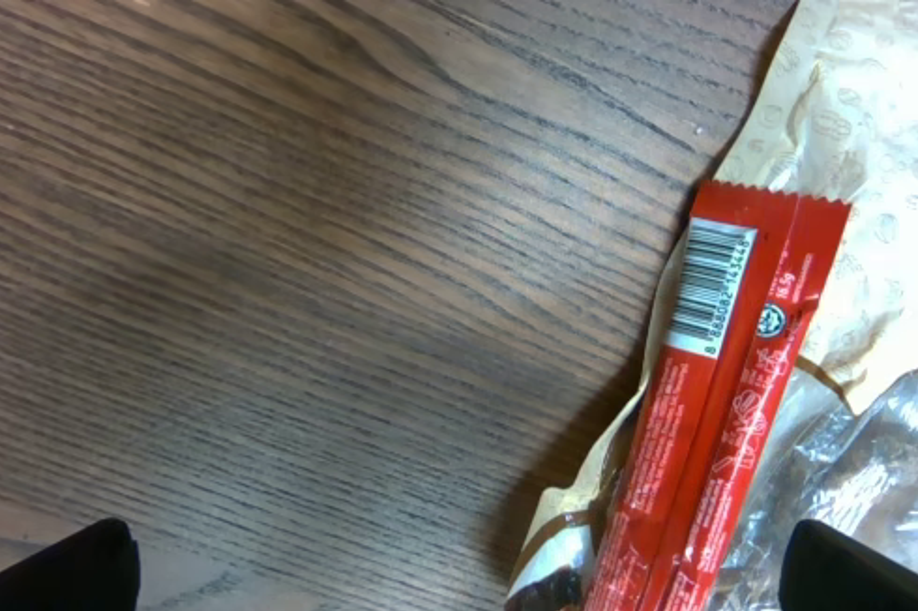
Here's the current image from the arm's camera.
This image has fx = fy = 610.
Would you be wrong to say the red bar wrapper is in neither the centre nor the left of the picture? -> no
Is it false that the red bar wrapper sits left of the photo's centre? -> yes
